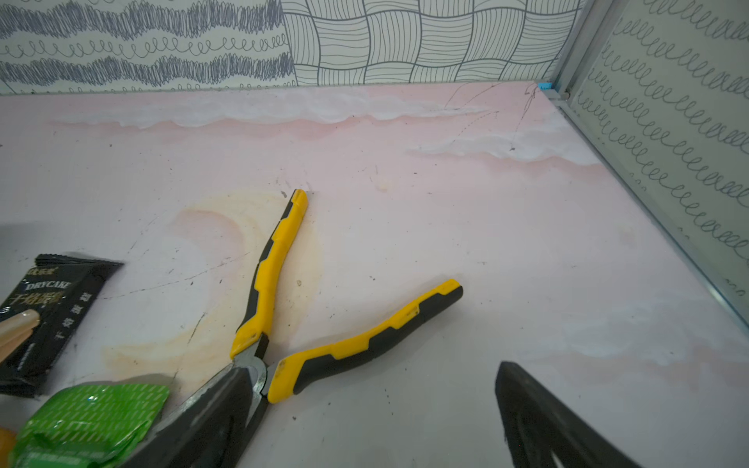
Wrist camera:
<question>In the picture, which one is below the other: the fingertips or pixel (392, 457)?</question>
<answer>Pixel (392, 457) appears below the fingertips in the picture.</answer>
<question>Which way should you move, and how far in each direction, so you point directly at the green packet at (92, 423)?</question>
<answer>Needs 14.3 centimetres left and 5.5 centimetres down to point at the green packet at (92, 423).</answer>
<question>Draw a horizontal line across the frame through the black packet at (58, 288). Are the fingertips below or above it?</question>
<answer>The fingertips appear below the black packet at (58, 288) in the frame.</answer>
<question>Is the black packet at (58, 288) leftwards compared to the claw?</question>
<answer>Yes.</answer>
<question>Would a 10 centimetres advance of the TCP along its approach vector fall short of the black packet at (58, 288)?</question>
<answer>No.</answer>
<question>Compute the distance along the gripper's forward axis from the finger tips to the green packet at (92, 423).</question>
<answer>Something like 1.5 centimetres.</answer>
